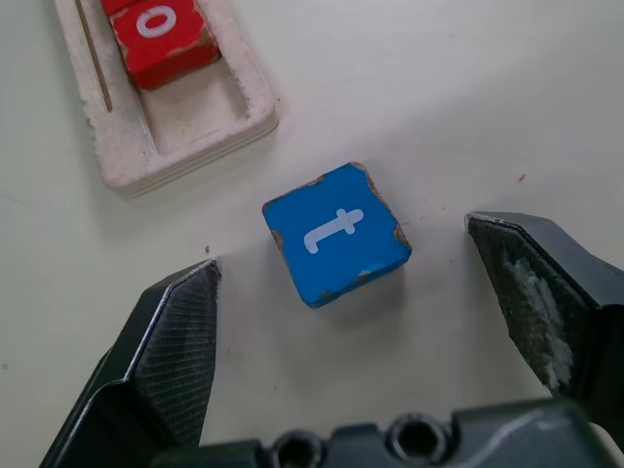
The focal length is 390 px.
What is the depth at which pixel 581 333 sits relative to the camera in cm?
6.1

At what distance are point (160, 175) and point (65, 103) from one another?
0.051 m

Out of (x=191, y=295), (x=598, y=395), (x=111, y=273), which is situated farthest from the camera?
(x=111, y=273)

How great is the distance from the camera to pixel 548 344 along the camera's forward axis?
7.0 cm

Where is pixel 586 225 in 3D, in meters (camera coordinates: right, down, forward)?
(0.077, -0.002, 0.104)

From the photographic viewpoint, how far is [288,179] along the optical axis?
11.8cm

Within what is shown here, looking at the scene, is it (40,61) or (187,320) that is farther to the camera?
(40,61)

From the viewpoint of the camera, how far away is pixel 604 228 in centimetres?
10.4

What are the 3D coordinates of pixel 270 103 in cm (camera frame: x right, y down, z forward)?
(-1.1, -4.0, 11.7)

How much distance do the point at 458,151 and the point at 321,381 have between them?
7.7 cm

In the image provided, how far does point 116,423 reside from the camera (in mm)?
60

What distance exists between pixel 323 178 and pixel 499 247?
4.5cm

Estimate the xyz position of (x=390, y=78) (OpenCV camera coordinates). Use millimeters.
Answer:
(27, -51, 125)

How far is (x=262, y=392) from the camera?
100 mm

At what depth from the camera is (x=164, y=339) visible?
0.070 metres

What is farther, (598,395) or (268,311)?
(268,311)

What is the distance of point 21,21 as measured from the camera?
0.143 meters

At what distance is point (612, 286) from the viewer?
6.0 centimetres

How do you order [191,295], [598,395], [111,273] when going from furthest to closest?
[111,273], [191,295], [598,395]

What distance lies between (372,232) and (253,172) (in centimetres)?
4.5

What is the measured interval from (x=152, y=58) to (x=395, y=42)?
0.261ft

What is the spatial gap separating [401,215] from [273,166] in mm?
42

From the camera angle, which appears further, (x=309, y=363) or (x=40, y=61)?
(x=40, y=61)
